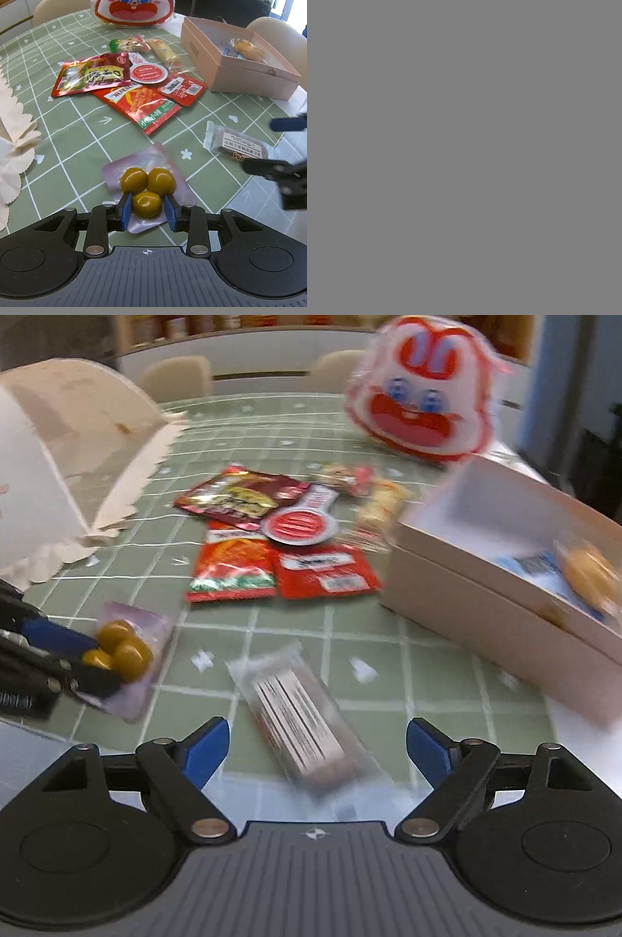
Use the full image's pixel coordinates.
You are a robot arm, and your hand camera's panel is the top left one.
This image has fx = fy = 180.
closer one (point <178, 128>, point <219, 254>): point <219, 254>
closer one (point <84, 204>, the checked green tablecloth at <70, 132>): point <84, 204>
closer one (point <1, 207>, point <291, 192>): point <291, 192>
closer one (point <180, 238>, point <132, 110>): point <180, 238>
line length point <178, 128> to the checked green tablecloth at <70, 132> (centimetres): 14
